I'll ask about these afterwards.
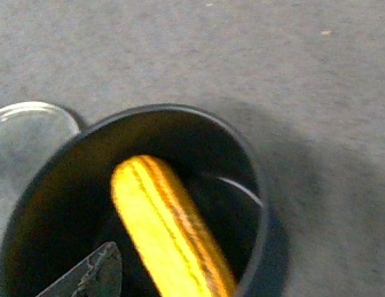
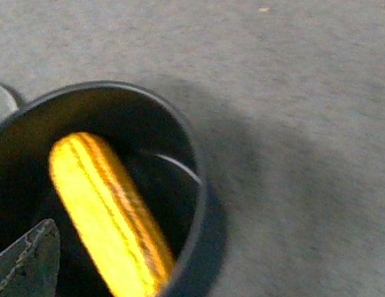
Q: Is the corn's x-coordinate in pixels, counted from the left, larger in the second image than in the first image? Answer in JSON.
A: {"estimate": "no"}
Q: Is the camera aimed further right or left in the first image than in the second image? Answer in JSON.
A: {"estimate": "left"}
